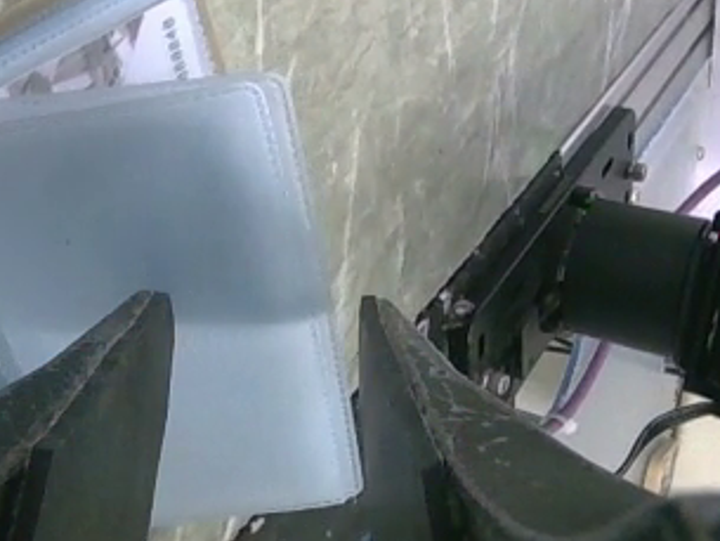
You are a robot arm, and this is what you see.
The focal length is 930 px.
Input: How far into the scene is the spot at (322, 232), counting from the camera? Answer in millimeters.
Output: 266
Input: What's the z-distance of the spot at (319, 497) from the camera? Answer in millimeters.
Output: 184
Input: Checking: how far is the spot at (442, 227) from my camera right now? Answer in millimeters.
Output: 335
